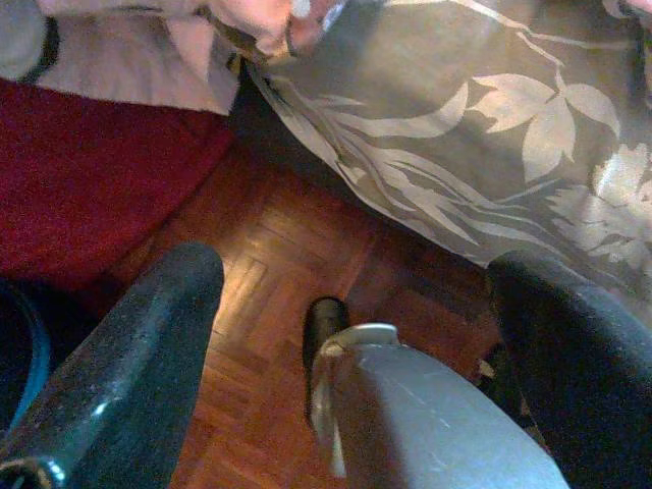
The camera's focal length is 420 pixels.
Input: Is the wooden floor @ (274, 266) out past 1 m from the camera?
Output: no
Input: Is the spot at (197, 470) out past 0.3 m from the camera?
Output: yes
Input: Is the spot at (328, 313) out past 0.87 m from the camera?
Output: no
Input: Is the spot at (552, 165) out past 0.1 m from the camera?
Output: yes
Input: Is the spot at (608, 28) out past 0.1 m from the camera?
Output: yes
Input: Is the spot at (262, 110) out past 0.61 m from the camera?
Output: no
